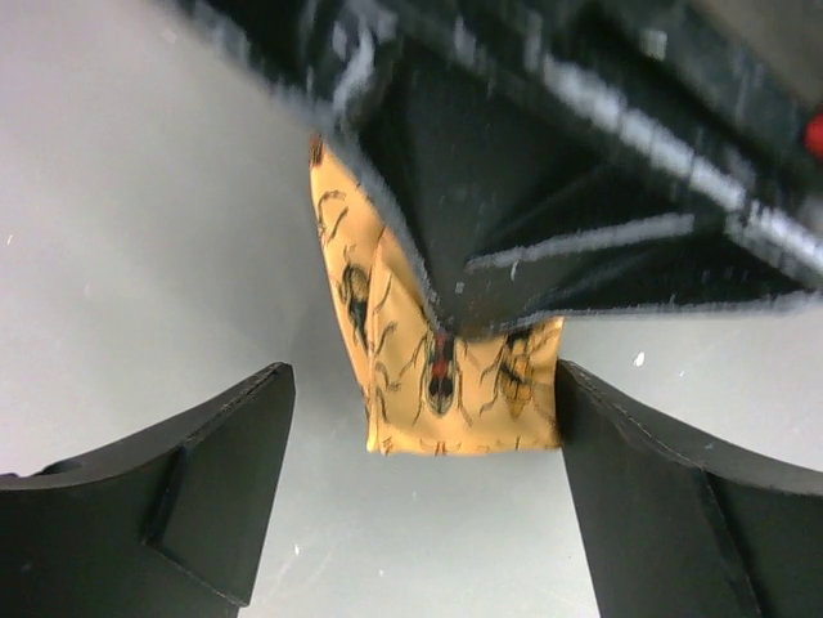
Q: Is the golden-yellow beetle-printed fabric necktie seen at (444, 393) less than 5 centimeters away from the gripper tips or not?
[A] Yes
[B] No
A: A
